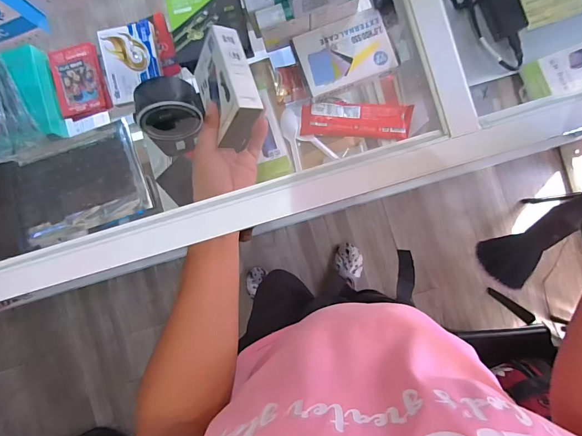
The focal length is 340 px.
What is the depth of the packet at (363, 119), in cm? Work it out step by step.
Endpoints: (301, 117), (410, 122)
Actual size ≈ 18.0 cm
Size in pixels = √((410 - 301)² + (122 - 117)²) = 109 px
Distance = focal length × actual size / size in pixels = 340 × 18.0 / 109 = 56.1 cm
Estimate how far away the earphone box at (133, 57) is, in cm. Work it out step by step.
Endpoints: (116, 27), (132, 103)
Actual size ≈ 13.0 cm
Size in pixels = √((132 - 116)² + (103 - 27)²) = 78 px
Distance = focal length × actual size / size in pixels = 340 × 13.0 / 78 = 56.7 cm
